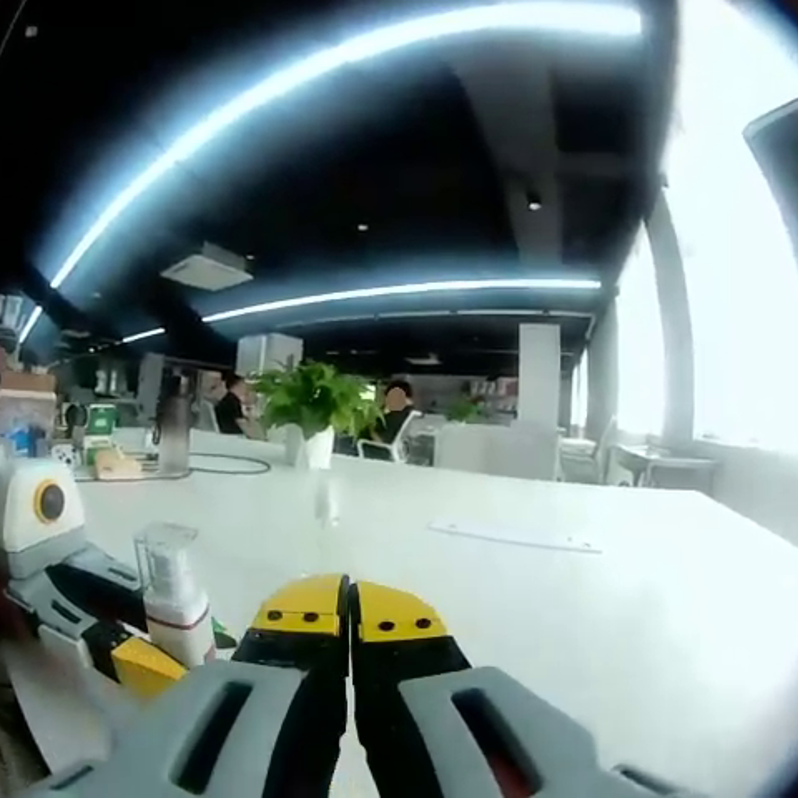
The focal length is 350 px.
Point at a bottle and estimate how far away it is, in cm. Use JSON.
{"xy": [175, 599], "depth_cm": 12.8}
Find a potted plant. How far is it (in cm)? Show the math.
Location: (316, 399)
Edge pixels: (284, 427), (360, 378)
Apparent span = √((360 - 284)² + (427 - 378)²) = 90 px
True span ≈ 25.6 cm
Depth = focal length × true span / apparent span = 350 × 25.6 / 90 = 99.6 cm
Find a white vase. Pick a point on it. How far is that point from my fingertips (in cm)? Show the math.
Where the fingertips would meet: at (392, 555), depth ≈ 12.8 cm
White vase: at (305, 453), depth ≈ 100.8 cm
Ahead = object depth - fingertip depth = 100.8 - 12.8 = 88.0 cm
Right of the fingertips ≈ -17.8 cm
Down from the fingertips ≈ 6.6 cm
Total distance = √(ahead² + right² + down²) = √(88.0² + (-17.8)² + 6.6²) = 90.0 cm
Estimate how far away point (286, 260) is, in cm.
367.6
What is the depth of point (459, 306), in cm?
481.7
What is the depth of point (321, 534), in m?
0.492
